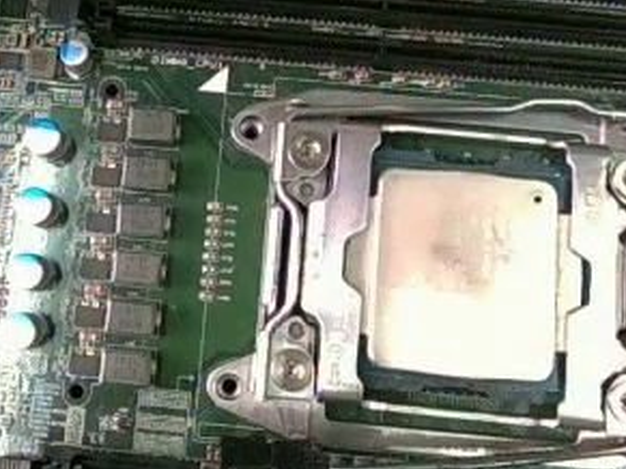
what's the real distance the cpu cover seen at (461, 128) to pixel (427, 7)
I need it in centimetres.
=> roughly 2.8 centimeters
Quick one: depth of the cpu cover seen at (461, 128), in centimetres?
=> roughly 18.8 centimeters
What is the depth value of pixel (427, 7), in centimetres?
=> roughly 19.0 centimeters
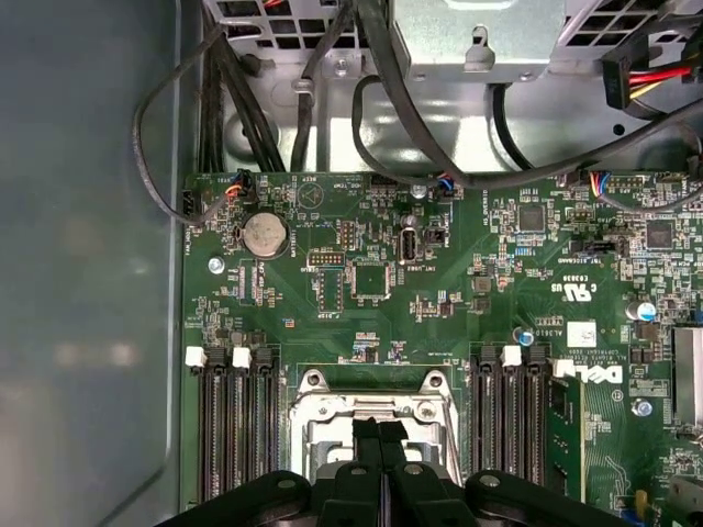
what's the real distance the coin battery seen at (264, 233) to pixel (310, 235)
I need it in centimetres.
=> roughly 2.1 centimeters
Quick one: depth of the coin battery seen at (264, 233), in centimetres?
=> roughly 19.8 centimeters
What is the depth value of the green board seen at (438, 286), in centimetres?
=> roughly 20.0 centimeters
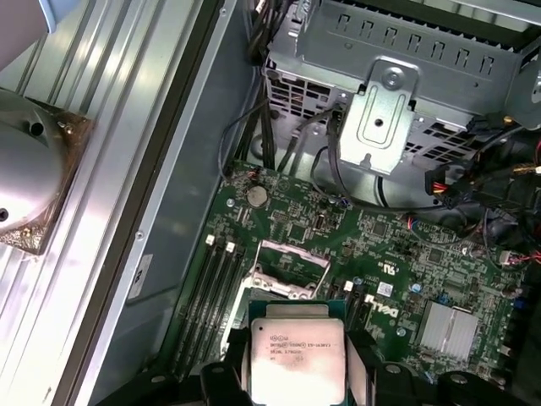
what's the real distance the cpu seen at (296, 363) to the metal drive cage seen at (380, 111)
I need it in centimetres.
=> roughly 19.1 centimeters
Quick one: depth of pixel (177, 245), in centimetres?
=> roughly 27.5 centimeters
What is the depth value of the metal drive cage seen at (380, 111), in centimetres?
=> roughly 25.2 centimeters
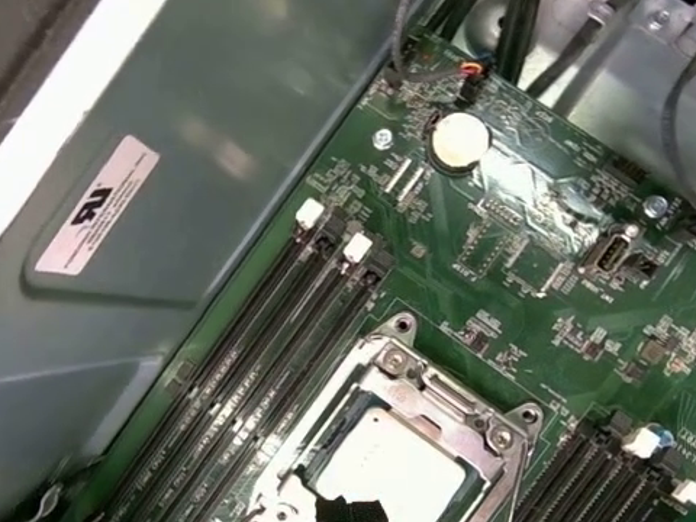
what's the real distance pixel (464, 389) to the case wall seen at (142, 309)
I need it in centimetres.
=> roughly 11.4 centimeters
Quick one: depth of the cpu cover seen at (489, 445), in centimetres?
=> roughly 20.1 centimeters
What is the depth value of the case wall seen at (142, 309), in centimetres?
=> roughly 16.2 centimeters
